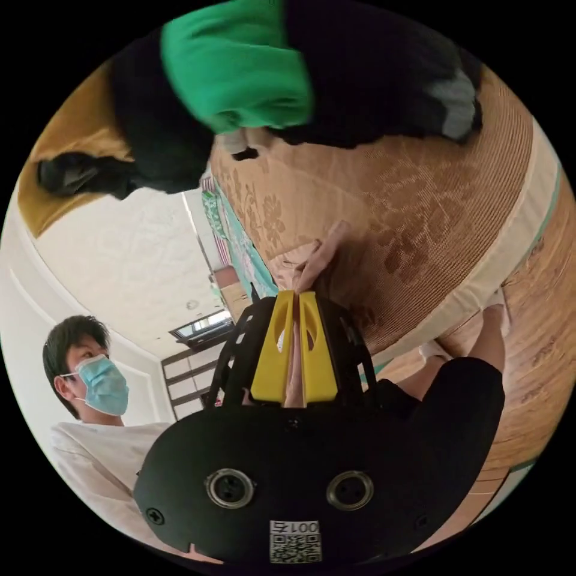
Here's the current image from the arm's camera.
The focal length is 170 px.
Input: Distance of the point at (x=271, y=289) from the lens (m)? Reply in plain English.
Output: The depth of the point at (x=271, y=289) is 0.82m.
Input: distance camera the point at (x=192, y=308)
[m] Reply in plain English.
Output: The estimated depth of the point at (x=192, y=308) from the camera is 2.96m.
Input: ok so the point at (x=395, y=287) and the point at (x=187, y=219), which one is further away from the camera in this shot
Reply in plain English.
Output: Of the point at (x=395, y=287) and the point at (x=187, y=219), the one with the larger depth is the point at (x=187, y=219).
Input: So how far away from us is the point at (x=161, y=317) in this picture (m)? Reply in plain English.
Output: Seen from the camera, the point at (x=161, y=317) lies at a depth of 2.65m.
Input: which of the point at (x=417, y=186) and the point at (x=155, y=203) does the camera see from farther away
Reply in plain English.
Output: Between the point at (x=417, y=186) and the point at (x=155, y=203), the object deeper in the scene is the point at (x=155, y=203).
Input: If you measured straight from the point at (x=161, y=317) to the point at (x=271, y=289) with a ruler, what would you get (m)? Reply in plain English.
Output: The vector from the point at (x=161, y=317) to the point at (x=271, y=289) has a length of 3.03m.
